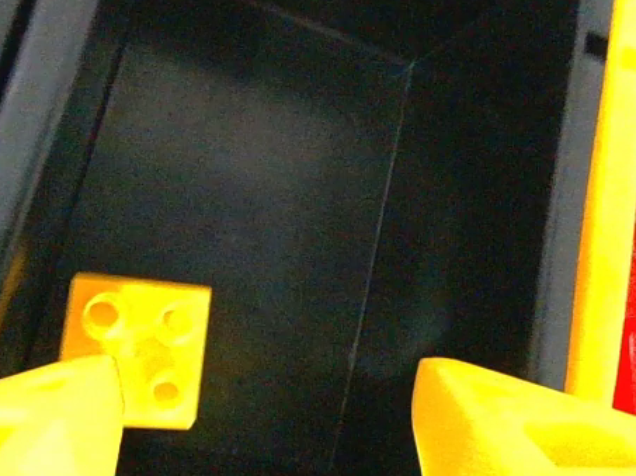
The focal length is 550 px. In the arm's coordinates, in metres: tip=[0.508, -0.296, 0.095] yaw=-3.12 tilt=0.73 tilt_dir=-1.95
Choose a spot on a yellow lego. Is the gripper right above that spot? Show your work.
Yellow lego: at (148, 323)
Spot straight below the gripper: (219, 362)
Gap right in the picture ≈ -0.017 m
Gap up in the picture ≈ 0.009 m
Picture right, in the arm's axes = (cos(yaw), sin(yaw)) = (cos(-3.12), sin(-3.12)) = (-1.000, -0.022)
Picture up, in the arm's axes = (-sin(yaw), cos(yaw)) = (0.022, -1.000)
Move = gap right · picture right + gap up · picture up = -0.017 · (-1.000, -0.022) + 0.009 · (0.022, -1.000) = (0.017, -0.009) m
New position = tip + move = (0.508, -0.296) + (0.017, -0.009) = (0.525, -0.305) m
Distance to move = √(0.017² + (-0.009)²) = 0.019 m
Lined up (within 0.02 m)? 0.019 < 0.02, so yes
